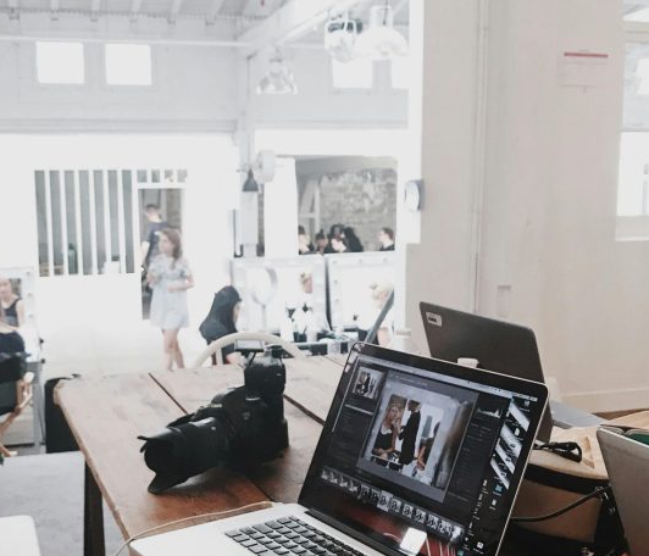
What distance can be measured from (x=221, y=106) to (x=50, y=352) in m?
3.99

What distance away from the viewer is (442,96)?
4.62m

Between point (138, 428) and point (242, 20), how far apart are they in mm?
10361

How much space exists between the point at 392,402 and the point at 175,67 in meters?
10.9

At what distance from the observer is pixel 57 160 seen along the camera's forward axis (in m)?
11.9

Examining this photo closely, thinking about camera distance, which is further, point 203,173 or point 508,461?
point 203,173

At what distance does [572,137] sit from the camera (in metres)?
4.90

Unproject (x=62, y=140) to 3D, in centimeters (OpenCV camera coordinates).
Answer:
(-359, -188, 1194)

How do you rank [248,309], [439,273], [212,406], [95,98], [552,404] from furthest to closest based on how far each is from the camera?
1. [95,98]
2. [248,309]
3. [439,273]
4. [552,404]
5. [212,406]

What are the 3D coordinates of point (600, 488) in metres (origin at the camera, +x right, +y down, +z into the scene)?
(0.41, 0.32, 1.31)

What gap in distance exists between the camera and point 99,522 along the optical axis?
7.14 feet

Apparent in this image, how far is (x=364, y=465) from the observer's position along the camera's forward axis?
140 centimetres

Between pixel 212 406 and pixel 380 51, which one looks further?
pixel 380 51

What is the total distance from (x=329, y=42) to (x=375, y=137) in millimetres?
6254

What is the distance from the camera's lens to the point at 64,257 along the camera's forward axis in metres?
12.2

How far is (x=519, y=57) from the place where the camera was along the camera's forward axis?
15.1 feet

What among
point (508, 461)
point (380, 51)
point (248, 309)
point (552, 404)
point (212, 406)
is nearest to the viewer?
point (508, 461)

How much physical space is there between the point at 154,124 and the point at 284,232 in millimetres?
2536

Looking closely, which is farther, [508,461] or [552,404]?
[552,404]

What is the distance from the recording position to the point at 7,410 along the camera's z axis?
19.3 feet

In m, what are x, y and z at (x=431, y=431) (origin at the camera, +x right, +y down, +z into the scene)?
(0.16, 0.23, 1.30)

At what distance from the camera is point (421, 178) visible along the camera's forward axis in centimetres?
464

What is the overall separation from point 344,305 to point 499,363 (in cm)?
751
